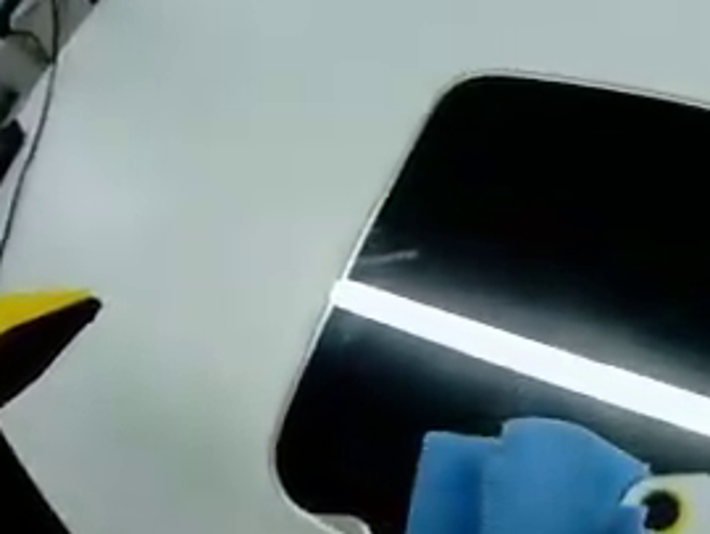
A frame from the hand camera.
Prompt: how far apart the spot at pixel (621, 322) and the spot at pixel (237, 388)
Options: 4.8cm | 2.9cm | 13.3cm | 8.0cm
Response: 13.3cm

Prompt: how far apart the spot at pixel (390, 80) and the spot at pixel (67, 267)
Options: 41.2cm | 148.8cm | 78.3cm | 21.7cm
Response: 21.7cm

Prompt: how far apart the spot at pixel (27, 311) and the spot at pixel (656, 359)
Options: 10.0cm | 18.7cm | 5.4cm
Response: 18.7cm

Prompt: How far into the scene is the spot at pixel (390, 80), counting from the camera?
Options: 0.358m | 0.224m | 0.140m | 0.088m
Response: 0.224m

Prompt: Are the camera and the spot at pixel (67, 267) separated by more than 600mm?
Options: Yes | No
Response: No

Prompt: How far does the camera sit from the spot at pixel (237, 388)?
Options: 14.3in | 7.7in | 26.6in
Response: 7.7in

